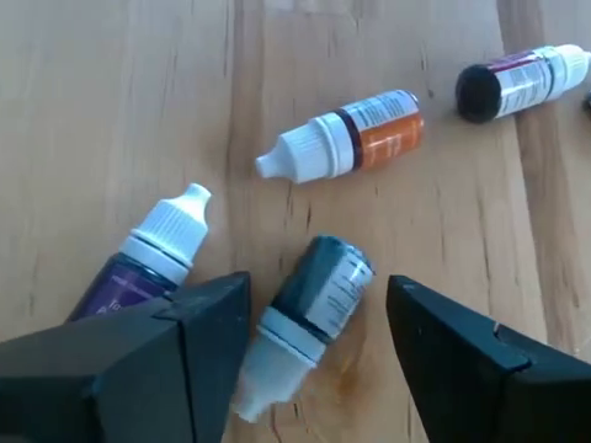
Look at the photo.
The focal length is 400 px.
Q: From the camera's point of view, which is nearer: the spot at (501, 249) or the spot at (260, 342)? Tell me briefly.
A: The spot at (260, 342) is closer.
Q: Looking at this photo, what's the depth of the purple bottle @ (137, 266)? (in centimeters) Tell me briefly.
A: Depth: 8.6 cm.
Q: Can you tell how far the teal bottle @ (314, 302) is from the camera? (in centimeters) Tell me briefly.
A: Roughly 9.3 cm from the viewpoint.
